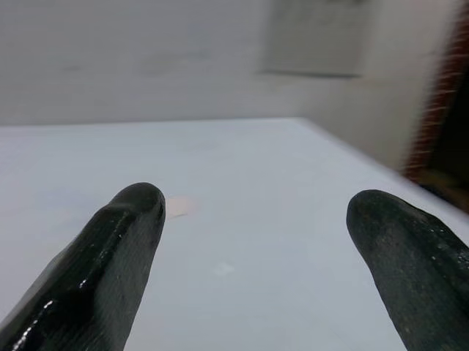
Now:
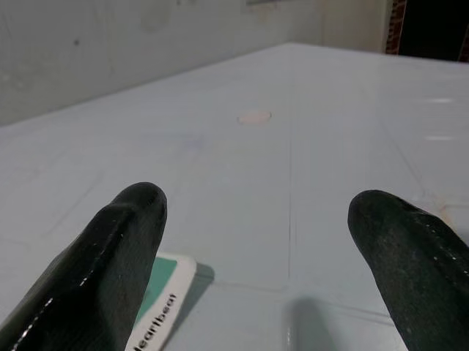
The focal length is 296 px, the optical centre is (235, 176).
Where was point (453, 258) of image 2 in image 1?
on the gripper
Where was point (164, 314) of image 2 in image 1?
out of view
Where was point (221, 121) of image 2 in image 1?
hidden
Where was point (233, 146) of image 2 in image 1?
hidden
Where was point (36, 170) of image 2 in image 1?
out of view
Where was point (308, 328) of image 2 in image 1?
out of view
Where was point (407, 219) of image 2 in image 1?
on the gripper
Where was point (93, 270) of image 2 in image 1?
on the gripper
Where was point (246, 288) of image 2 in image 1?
out of view
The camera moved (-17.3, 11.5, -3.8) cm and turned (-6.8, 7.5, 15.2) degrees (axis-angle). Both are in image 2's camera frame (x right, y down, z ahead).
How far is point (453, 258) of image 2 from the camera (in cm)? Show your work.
Same point in image 1: it moves with the camera, so can't triangulate
Estimated depth ≈ 6.3 cm
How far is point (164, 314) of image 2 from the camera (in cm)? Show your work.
Same point in image 1: out of view, so can't triangulate
Estimated depth ≈ 17.8 cm
